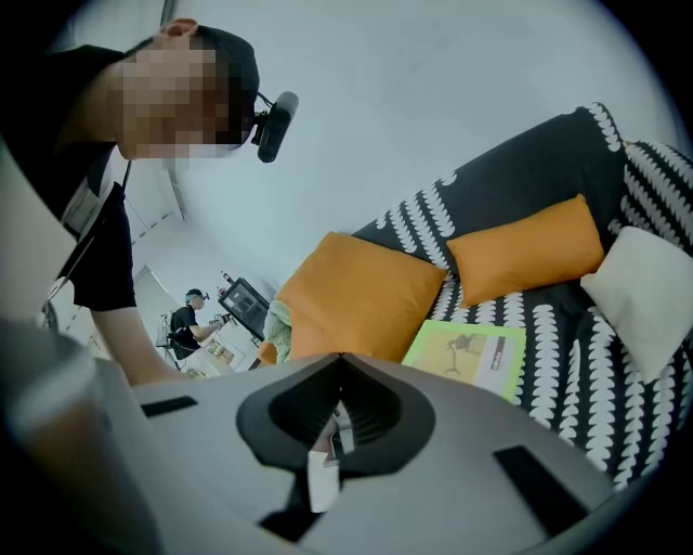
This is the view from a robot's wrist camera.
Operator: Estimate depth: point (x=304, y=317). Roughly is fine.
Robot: Somewhere near 0.59 m.
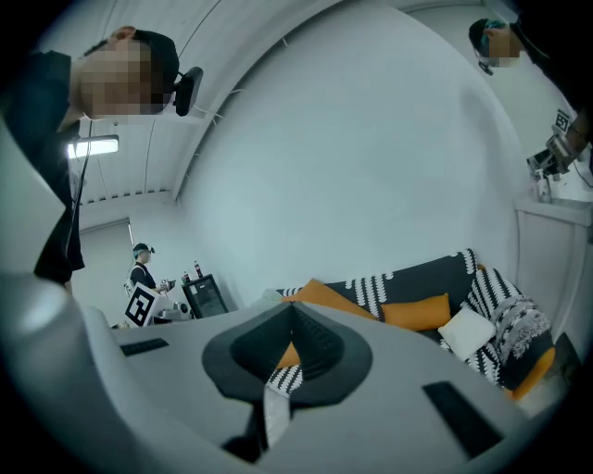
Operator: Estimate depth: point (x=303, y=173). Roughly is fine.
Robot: Somewhere near 0.94 m.
